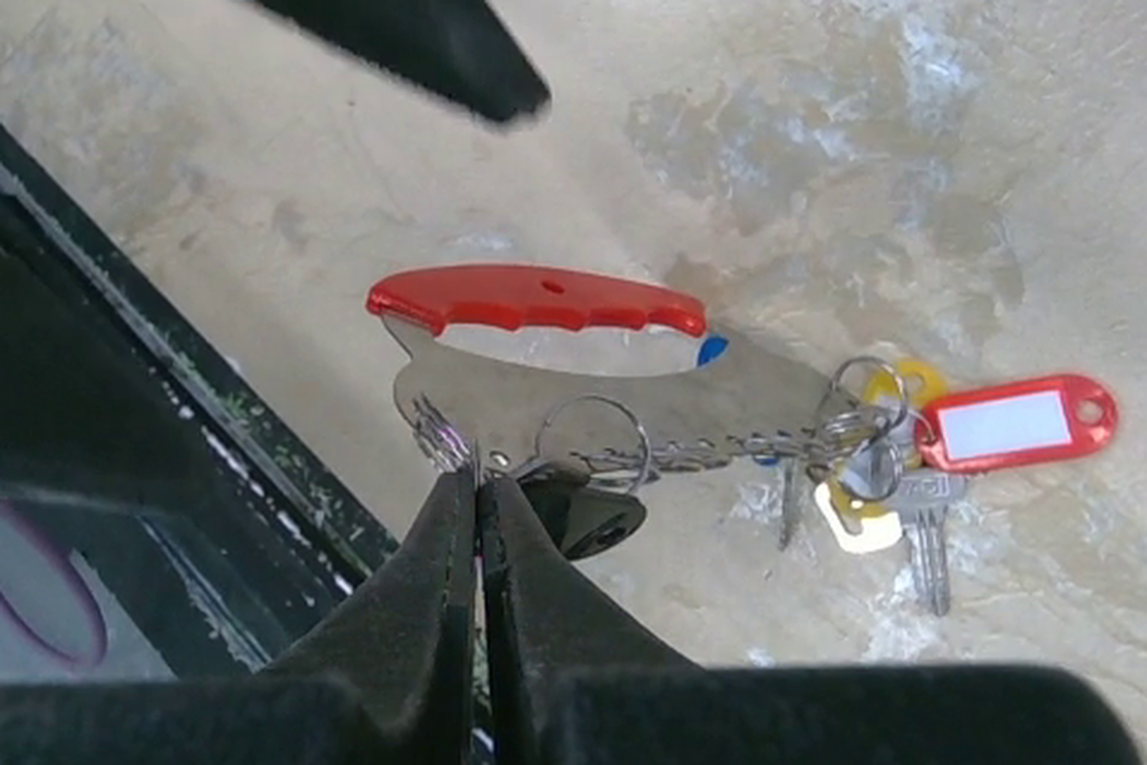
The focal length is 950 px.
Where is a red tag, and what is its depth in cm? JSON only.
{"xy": [1059, 416], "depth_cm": 24.8}
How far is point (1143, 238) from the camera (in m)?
0.23
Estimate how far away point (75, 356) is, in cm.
16.4
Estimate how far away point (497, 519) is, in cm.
11.3
